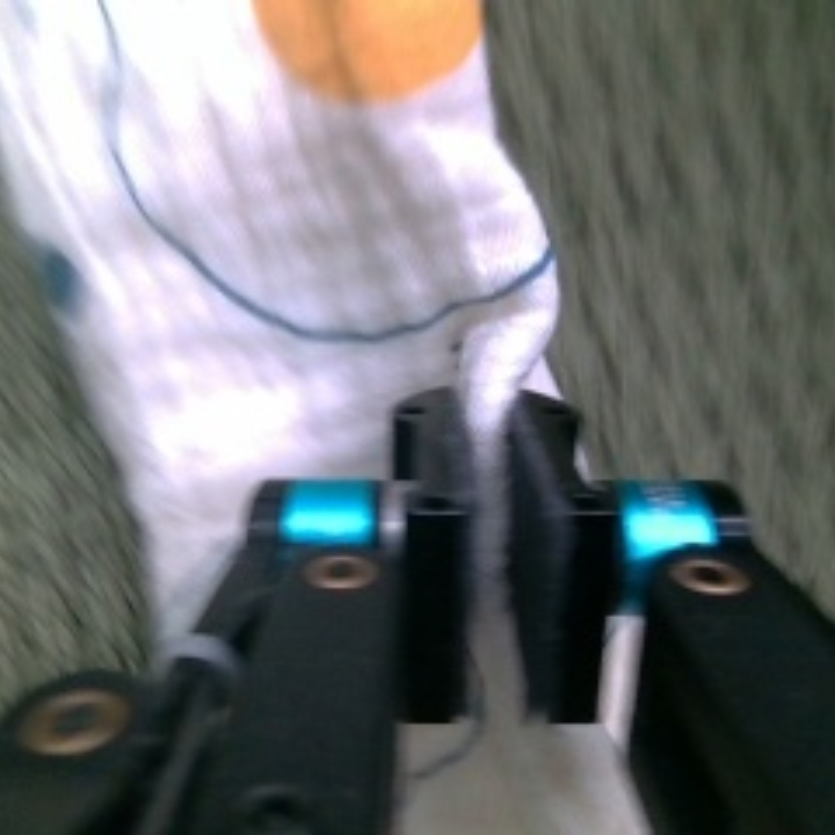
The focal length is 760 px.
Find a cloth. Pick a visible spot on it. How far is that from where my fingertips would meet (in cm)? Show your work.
Where the fingertips would meet: pixel (468, 467), depth ≈ 11.4 cm
Cloth: pixel (273, 207), depth ≈ 11.7 cm
Forward = object depth - fingertip depth = 11.7 - 11.4 = 0.3 cm
Right of the fingertips ≈ -3.0 cm
Down from the fingertips ≈ -4.0 cm
Distance = √(forward² + right² + down²) = √(0.3² + (-3.0)² + (-4.0)²) = 5.0 cm
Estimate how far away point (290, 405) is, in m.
0.116
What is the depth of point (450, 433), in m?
0.095
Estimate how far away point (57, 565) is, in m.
0.130
